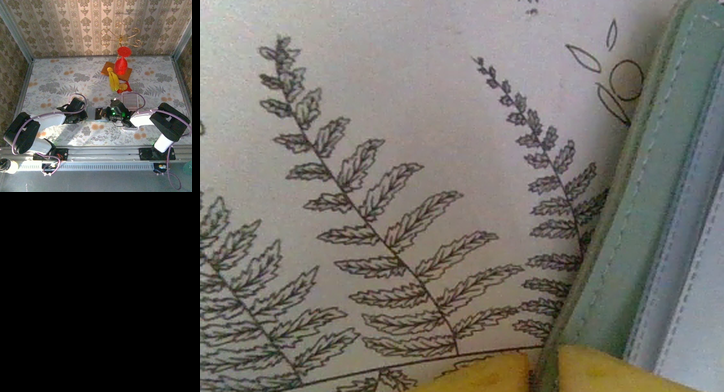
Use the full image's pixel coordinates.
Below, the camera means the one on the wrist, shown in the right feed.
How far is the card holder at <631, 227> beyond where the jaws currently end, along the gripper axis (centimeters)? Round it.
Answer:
The card holder at <631, 227> is 1 centimeter ahead.
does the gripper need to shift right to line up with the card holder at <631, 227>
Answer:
Yes.
